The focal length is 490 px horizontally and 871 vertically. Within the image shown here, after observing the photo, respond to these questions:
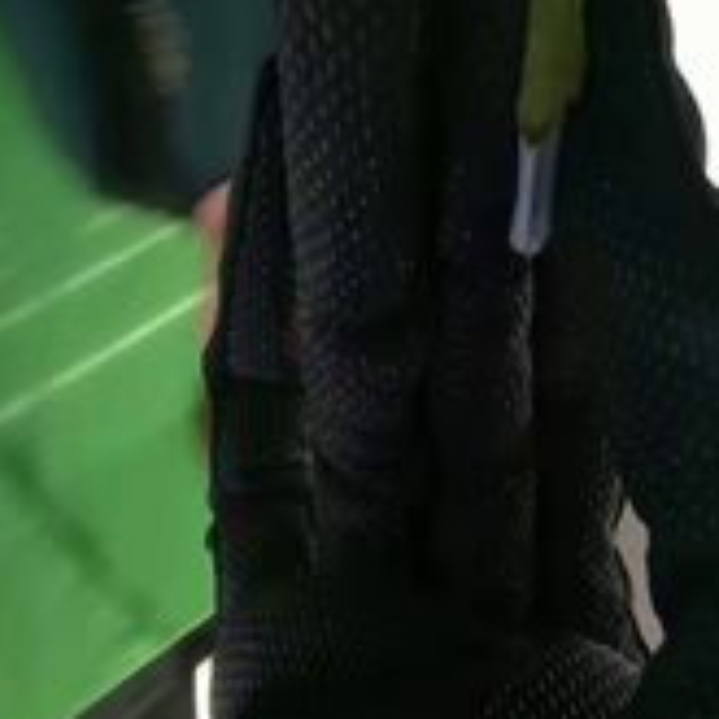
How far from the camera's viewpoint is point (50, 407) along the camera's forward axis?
47.73 inches

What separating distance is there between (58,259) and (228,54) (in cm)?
68.0

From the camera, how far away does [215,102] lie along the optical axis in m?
0.711

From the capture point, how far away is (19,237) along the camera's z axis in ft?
3.680

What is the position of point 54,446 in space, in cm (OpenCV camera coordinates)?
(-71.7, 11.4, 123.4)

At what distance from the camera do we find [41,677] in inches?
52.34

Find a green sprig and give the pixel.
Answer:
(551,41)

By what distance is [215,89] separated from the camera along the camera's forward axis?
70.5cm

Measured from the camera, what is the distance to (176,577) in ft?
4.631

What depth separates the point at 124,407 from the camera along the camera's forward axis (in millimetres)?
1275

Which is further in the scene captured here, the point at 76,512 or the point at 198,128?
the point at 76,512

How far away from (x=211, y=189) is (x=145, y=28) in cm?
15.1

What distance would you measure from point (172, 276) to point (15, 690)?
697mm

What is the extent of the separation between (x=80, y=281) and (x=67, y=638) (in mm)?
533

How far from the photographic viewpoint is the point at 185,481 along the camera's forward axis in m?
1.369

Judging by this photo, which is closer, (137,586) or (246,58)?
(246,58)

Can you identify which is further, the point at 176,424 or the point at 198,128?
the point at 176,424

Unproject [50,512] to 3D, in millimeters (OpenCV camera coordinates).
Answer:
(-739, 205, 1259)
